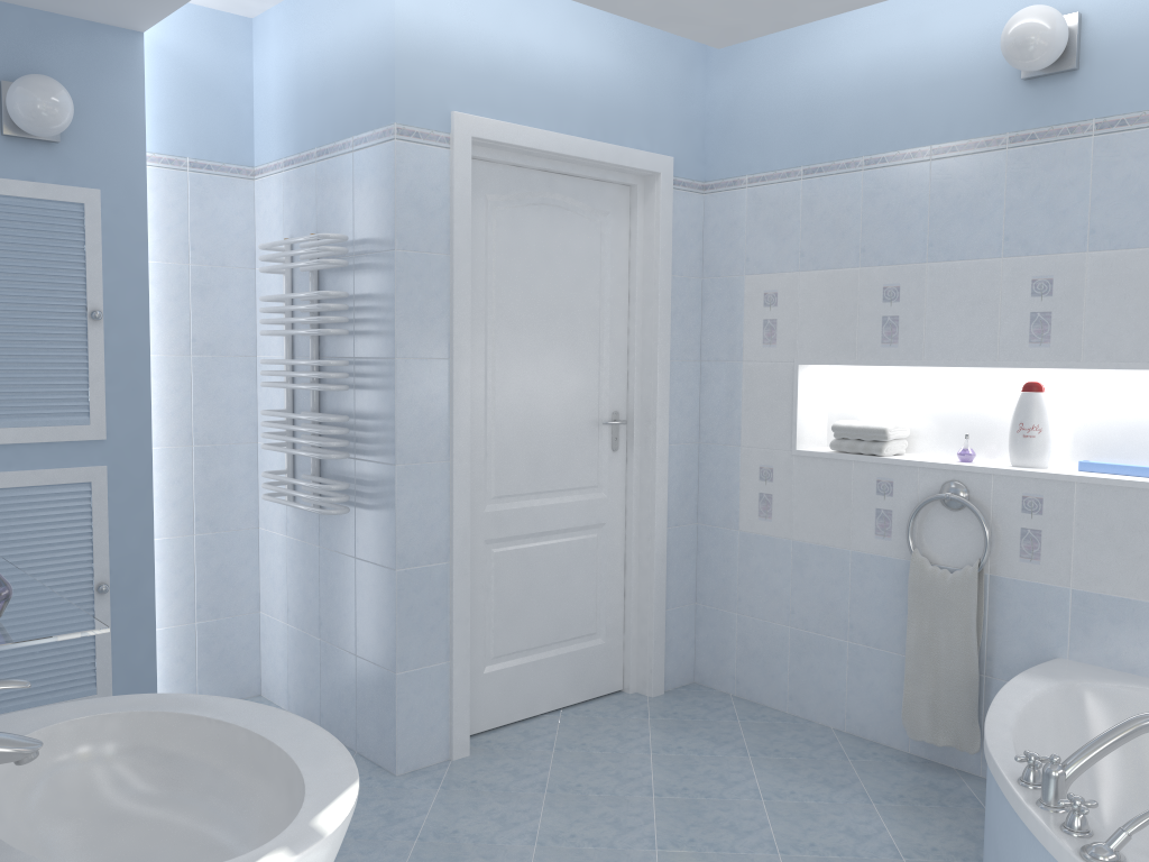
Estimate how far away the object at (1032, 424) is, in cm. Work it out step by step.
Endpoints: (1033, 381), (1028, 467)
True span ≈ 27.5 cm
Span in pixels = √((1033 − 1028)² + (467 − 381)²) = 86 px
Focal length ≈ 1000 px
Depth = focal length × true span ÷ span in pixels = 1000 × 27.5 ÷ 86 = 319.8 cm
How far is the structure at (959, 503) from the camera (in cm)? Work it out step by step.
Endpoints: (920, 503), (980, 571)
True span ≈ 29.7 cm
Span in pixels = √((980 − 920)² + (571 − 503)²) = 91 px
Depth = focal length × true span ÷ span in pixels = 1000 × 29.7 ÷ 91 = 326.4 cm
